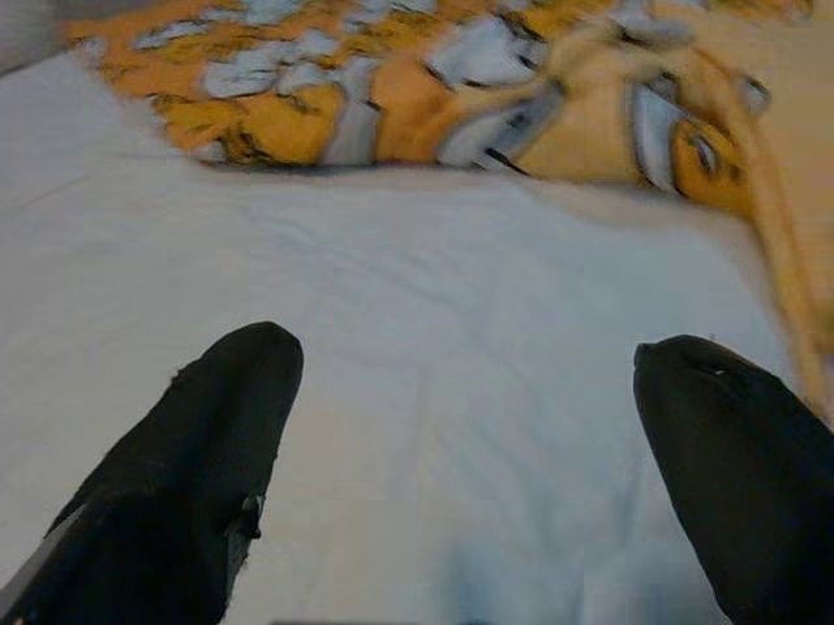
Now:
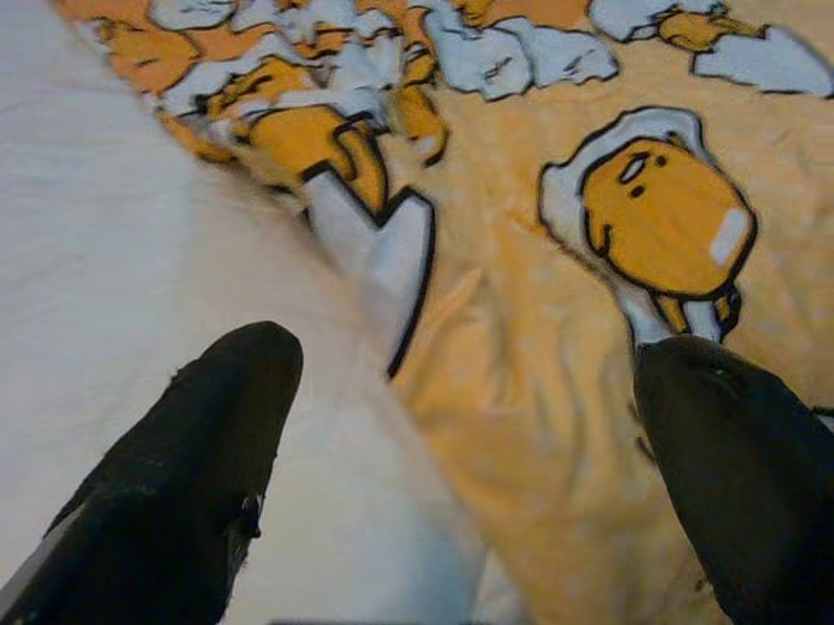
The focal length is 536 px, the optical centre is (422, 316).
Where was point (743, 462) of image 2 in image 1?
on the gripper
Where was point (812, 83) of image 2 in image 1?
out of view
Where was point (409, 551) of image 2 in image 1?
[502, 606]
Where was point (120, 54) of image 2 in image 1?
[175, 123]
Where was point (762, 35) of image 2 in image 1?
hidden
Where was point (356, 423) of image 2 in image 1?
[434, 470]
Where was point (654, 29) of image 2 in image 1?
hidden
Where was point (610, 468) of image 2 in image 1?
hidden
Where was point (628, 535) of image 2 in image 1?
hidden
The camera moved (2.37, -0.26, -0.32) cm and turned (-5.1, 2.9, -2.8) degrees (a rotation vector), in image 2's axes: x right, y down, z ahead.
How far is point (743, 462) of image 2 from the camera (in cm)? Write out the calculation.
Same point in image 1: it moves with the camera, so can't triangulate
Estimated depth ≈ 7.1 cm
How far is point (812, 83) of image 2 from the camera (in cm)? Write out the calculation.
Same point in image 1: out of view, so can't triangulate
Estimated depth ≈ 42.7 cm
